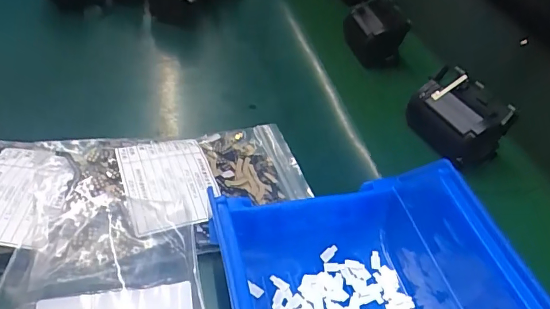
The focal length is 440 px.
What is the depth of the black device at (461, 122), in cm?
33.9
